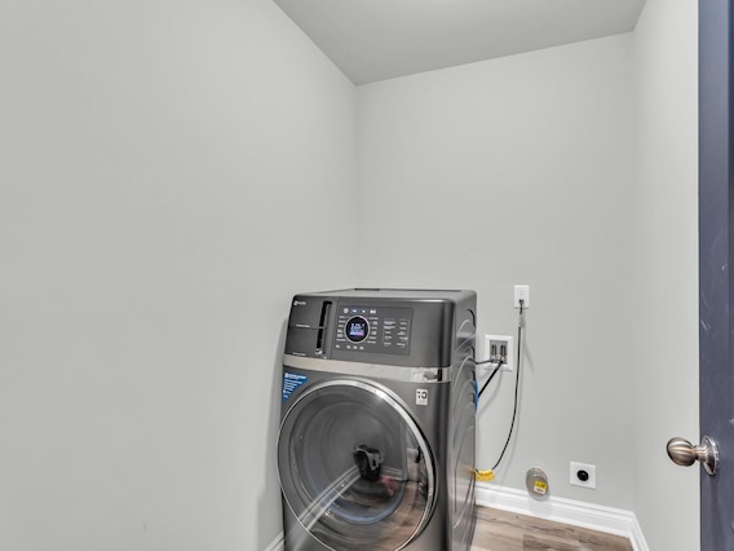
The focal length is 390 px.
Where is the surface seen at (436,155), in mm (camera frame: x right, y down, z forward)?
(377, -649, 2129)

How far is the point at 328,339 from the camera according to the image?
1460 millimetres

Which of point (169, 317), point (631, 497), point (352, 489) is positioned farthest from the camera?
point (631, 497)

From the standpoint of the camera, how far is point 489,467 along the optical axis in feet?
6.58

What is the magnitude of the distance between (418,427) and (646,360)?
102 centimetres

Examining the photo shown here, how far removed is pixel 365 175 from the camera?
231cm

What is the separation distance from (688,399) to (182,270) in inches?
60.5

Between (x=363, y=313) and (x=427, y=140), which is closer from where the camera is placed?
(x=363, y=313)

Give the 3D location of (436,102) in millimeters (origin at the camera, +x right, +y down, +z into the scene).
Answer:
(377, -936, 2127)

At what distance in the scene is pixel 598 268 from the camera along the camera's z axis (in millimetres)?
1821

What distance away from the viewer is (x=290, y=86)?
1.72m

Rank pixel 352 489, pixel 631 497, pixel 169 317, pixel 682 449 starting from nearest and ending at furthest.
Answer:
pixel 682 449
pixel 169 317
pixel 352 489
pixel 631 497

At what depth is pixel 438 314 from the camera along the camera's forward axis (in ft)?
4.34

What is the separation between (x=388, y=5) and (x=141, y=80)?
3.46 ft

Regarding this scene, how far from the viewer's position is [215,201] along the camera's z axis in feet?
4.36

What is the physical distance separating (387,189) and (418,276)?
53 centimetres

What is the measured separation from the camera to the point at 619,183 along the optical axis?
5.84 feet

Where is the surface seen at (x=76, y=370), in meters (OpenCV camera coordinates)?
(-0.67, 0.22, 0.93)

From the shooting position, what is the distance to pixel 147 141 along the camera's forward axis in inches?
43.5

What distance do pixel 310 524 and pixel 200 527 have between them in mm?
385

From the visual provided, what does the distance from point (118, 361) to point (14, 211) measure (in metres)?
0.41

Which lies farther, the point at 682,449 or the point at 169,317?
the point at 169,317

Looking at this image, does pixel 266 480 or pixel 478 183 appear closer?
pixel 266 480
